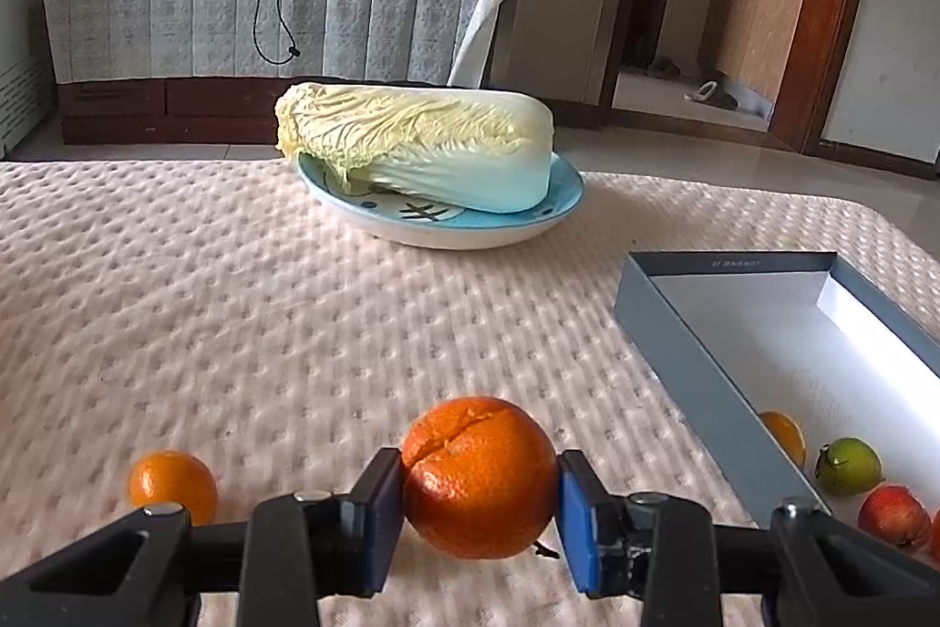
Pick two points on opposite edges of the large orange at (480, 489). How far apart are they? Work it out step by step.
Physical span: about 3.5 cm
Opposite edges: (480, 396), (480, 560)
Apparent span = 560 - 396 = 164 px
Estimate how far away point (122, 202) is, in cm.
43.4
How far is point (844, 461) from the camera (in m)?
0.275
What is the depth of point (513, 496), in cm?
13.2
